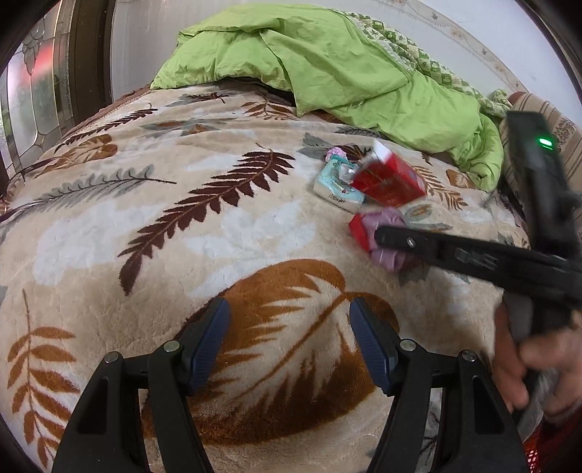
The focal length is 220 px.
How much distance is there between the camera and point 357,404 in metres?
0.098

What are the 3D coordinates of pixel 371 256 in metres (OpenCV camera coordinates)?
(0.070, 0.012, 0.184)

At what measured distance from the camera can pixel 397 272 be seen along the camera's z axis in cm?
18.2

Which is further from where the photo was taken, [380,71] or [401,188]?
[380,71]

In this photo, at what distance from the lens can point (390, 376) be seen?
2.49 inches

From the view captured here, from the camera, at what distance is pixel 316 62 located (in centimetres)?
36.4

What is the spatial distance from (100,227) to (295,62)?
0.465 meters

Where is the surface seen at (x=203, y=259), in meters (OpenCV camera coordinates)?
(-0.060, 0.012, 0.147)

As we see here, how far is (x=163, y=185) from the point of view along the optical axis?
191 mm

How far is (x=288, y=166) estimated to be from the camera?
257 mm

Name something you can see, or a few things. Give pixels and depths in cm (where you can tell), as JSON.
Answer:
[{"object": "rumpled green quilt", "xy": [327, 66], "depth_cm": 36.6}, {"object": "leaf-patterned blanket", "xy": [182, 255], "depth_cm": 14.5}, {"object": "carton", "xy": [389, 178], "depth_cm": 19.7}, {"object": "small pink wrapper", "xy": [337, 151], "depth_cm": 27.7}, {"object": "striped cushion", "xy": [550, 118]}, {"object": "pack", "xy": [335, 189], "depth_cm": 22.5}]

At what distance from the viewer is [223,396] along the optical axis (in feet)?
0.296

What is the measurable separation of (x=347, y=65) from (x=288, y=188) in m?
0.401

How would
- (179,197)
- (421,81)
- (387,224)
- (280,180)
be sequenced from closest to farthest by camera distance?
(387,224), (179,197), (280,180), (421,81)

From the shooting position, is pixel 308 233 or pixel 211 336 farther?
pixel 308 233

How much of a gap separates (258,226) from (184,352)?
124mm

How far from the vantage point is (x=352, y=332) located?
13.3cm

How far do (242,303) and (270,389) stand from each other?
5.5cm
